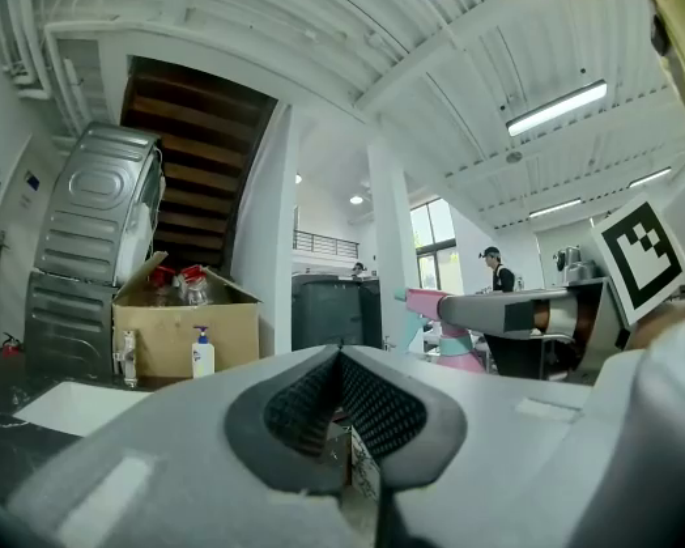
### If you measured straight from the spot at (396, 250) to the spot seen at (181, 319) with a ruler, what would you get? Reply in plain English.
Between the spot at (396, 250) and the spot seen at (181, 319), the distance is 4.4 ft.

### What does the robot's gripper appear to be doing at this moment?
Holding a small object

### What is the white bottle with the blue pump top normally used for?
Dispensing liquid, such as soap

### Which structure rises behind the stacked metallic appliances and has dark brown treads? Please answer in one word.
Staircase

